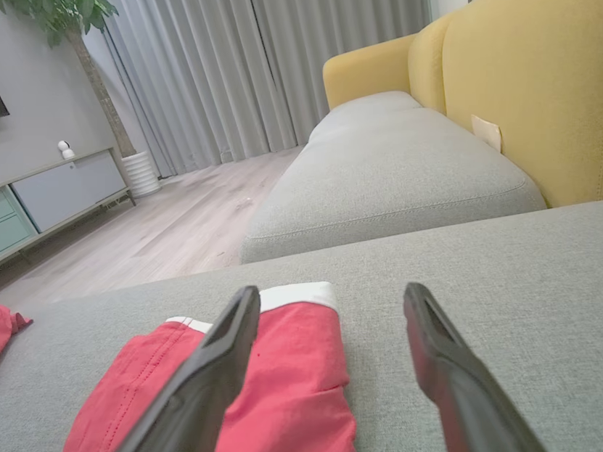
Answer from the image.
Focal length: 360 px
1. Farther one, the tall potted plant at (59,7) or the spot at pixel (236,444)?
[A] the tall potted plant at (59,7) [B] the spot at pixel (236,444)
A
